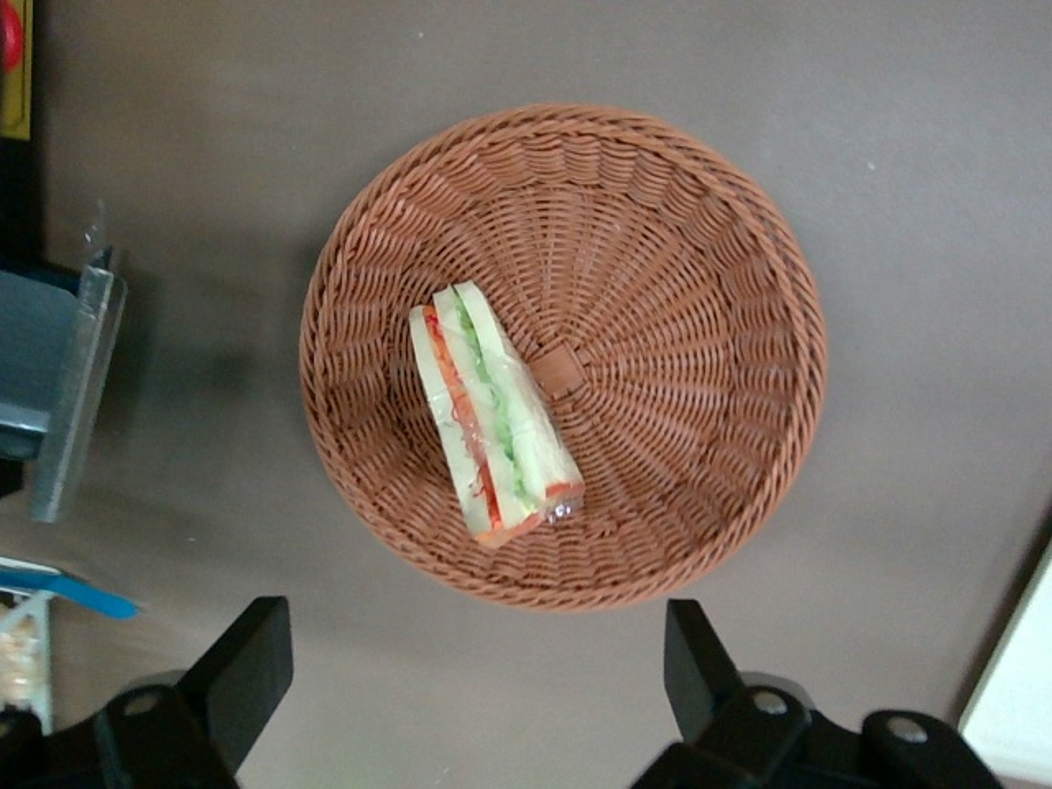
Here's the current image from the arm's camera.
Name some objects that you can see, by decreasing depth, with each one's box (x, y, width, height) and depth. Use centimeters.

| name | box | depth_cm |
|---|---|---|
| brown wicker basket | [301, 105, 524, 505] | 37.5 |
| wrapped sandwich | [409, 283, 175, 264] | 31.0 |

